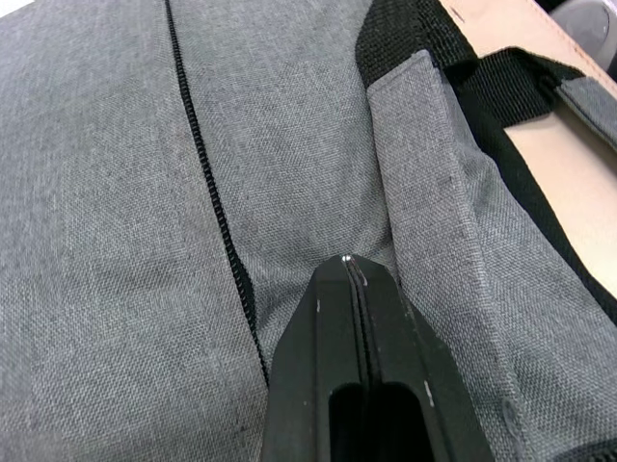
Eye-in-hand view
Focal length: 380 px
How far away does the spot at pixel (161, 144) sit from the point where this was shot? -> 10.9cm
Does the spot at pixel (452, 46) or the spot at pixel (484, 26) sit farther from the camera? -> The spot at pixel (484, 26)
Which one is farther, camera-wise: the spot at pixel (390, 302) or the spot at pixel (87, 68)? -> The spot at pixel (87, 68)
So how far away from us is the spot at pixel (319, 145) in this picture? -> 10.7cm
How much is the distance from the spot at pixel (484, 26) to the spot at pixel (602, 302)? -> 13.3cm
